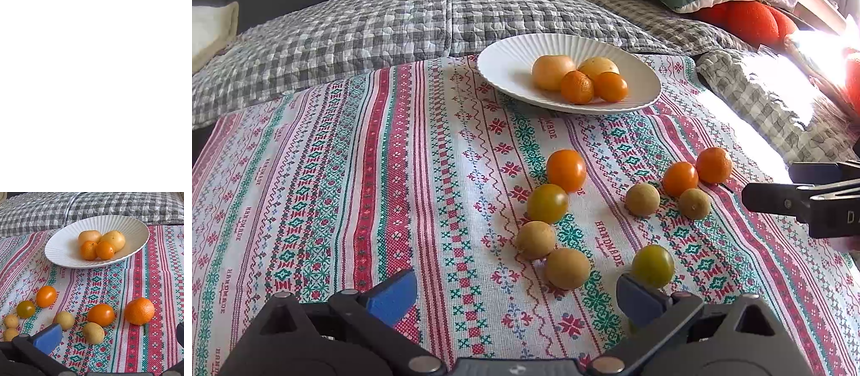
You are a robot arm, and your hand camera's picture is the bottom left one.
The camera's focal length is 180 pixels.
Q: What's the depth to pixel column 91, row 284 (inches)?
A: 11.8 in
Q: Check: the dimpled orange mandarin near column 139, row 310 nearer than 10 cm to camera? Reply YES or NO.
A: NO
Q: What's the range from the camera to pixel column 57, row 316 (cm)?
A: 23.7 cm
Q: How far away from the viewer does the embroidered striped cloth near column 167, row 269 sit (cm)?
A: 28.5 cm
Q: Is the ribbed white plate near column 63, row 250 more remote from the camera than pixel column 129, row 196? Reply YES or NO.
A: NO
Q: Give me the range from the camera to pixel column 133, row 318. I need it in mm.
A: 210 mm
